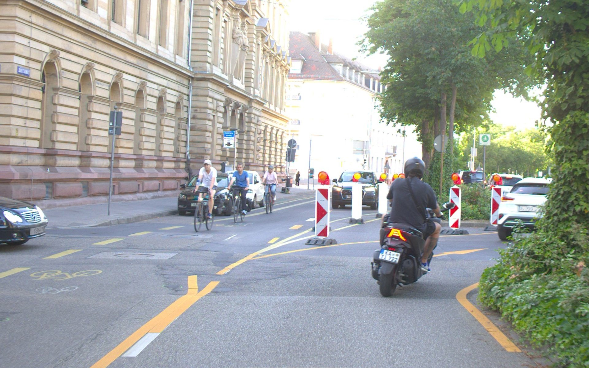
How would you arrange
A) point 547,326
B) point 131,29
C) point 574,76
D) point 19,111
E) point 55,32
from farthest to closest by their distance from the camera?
point 131,29, point 55,32, point 19,111, point 574,76, point 547,326

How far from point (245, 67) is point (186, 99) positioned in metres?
12.7

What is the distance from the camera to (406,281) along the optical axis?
12859 mm

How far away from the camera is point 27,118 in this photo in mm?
27889

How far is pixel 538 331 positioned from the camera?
919 centimetres

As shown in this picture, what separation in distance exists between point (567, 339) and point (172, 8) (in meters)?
38.0

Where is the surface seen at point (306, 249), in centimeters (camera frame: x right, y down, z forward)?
(27, 132, 2018)

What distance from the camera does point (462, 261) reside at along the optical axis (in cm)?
1804

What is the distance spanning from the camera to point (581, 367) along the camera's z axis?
758 cm

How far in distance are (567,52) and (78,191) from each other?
23.2m

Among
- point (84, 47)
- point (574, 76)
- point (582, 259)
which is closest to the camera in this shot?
point (582, 259)

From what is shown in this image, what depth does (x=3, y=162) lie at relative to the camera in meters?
27.5

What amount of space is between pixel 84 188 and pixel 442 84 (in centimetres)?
1304

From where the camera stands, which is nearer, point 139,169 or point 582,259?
point 582,259

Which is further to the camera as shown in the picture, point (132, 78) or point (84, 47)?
point (132, 78)

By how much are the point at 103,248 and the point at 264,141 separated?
4675cm

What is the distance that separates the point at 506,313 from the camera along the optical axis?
1123 centimetres

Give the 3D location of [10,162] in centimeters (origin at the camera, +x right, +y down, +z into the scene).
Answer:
(-734, -45, 2742)

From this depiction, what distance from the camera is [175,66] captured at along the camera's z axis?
44.1 meters

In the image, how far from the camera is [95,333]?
990 cm

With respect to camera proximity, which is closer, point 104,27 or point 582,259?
point 582,259

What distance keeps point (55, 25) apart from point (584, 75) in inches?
838

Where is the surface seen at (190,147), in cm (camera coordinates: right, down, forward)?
(-470, -149, 4822)
